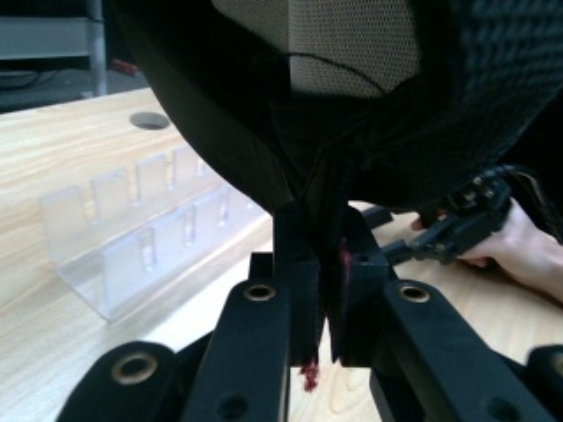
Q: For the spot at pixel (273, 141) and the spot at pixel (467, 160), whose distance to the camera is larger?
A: spot at pixel (273, 141)
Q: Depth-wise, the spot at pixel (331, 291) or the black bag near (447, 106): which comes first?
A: black bag near (447, 106)
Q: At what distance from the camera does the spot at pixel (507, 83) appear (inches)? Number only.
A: 2.4
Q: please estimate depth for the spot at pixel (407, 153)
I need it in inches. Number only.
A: 3.0
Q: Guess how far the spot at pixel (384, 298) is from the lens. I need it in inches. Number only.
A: 2.9
